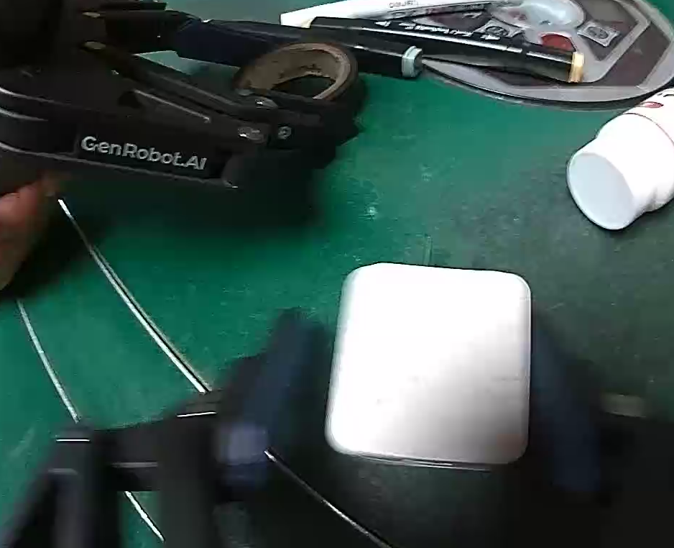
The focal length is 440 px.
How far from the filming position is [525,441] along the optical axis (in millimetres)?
96

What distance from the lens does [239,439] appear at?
81 mm

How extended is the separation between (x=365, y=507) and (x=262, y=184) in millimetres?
123

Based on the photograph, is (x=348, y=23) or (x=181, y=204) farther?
(x=348, y=23)

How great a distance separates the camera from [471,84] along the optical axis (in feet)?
0.599

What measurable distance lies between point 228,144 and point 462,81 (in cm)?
12.3

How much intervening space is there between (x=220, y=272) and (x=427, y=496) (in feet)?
0.328

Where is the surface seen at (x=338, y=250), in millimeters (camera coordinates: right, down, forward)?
(1, -8, 151)

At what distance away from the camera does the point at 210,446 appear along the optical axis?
0.256 feet

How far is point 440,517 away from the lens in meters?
0.104

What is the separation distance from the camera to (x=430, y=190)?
0.157 meters

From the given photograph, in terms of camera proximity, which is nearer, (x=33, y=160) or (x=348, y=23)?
(x=33, y=160)

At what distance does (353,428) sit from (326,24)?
197 millimetres

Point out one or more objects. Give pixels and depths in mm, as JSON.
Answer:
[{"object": "white charger block", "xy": [431, 361], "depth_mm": 106}, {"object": "tape roll", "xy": [301, 75], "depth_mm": 197}]

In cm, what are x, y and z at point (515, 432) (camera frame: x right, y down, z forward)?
(4.1, 4.0, 9.7)

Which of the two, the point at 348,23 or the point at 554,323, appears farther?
the point at 348,23

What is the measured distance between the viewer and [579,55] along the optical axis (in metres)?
0.168

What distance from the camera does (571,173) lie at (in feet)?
0.429
